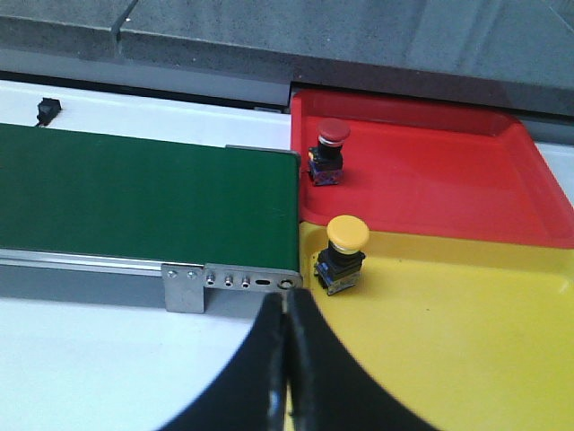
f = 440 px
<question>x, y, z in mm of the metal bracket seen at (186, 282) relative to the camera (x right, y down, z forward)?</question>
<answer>(-81, 64, 364)</answer>
